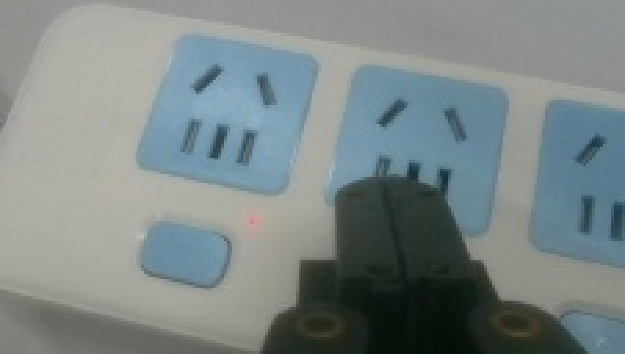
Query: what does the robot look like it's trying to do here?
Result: operate a power strip, maybe press a switch
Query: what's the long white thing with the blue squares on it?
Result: it's a power strip with several outlets.
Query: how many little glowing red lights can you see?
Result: just one
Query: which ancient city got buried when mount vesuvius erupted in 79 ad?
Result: pompeii was buried by the eruption, along with nearby herculaneum.
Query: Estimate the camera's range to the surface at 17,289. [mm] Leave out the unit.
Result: 124
